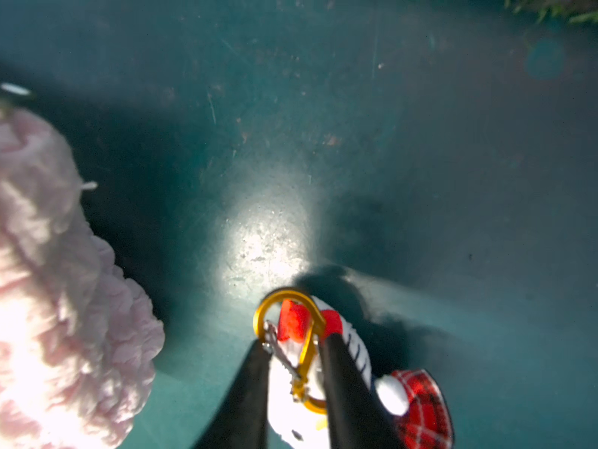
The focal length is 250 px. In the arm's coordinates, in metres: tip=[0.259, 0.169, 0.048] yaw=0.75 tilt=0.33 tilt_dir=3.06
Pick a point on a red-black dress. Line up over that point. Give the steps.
Red-black dress: pixel (423, 408)
Going straight down, the gripper lands at: (293, 344)
Gap right in the image ≈ 0.055 m
Gap up in the image ≈ -0.031 m
Image right, in the arm's axes = (cos(yaw), sin(yaw)) = (cos(0.75), sin(0.75)) = (0.732, 0.682)
Image up, in the arm's axes = (-sin(yaw), cos(yaw)) = (-0.682, 0.732)
Move = gap right * image right + gap up * image up = 0.055 * (0.732, 0.682) + (-0.031) * (-0.682, 0.732) = (0.061, 0.015) m
Target = tip + move = (0.259, 0.169) + (0.061, 0.015) = (0.320, 0.184) m
Distance to move = sqrt(0.061^2 + 0.015^2) = 0.063 m
Already lined up (within 0.02 m)? 0.063 >= 0.02, so no
